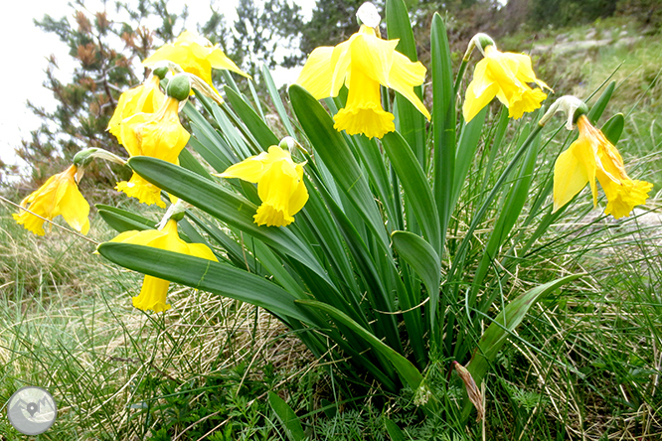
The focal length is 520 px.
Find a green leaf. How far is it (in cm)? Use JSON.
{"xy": [442, 122], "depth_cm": 33.3}
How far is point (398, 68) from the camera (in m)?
0.281
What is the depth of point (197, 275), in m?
0.277
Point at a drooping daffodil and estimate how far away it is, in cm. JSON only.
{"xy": [155, 139], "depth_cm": 27.5}
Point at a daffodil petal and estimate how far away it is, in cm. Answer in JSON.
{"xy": [568, 178], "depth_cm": 29.6}
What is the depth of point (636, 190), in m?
0.282
